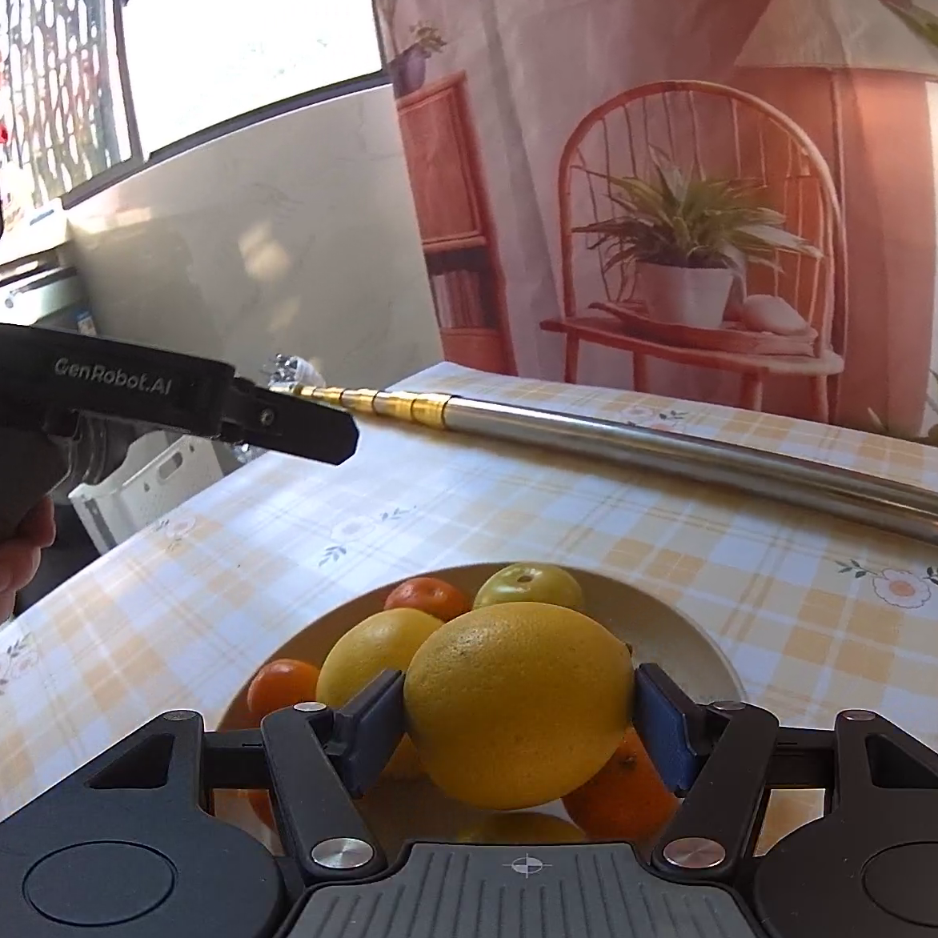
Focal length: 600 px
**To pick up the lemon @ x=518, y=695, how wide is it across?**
2in

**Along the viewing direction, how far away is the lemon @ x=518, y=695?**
4in

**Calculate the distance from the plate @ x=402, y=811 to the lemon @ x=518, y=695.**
4in

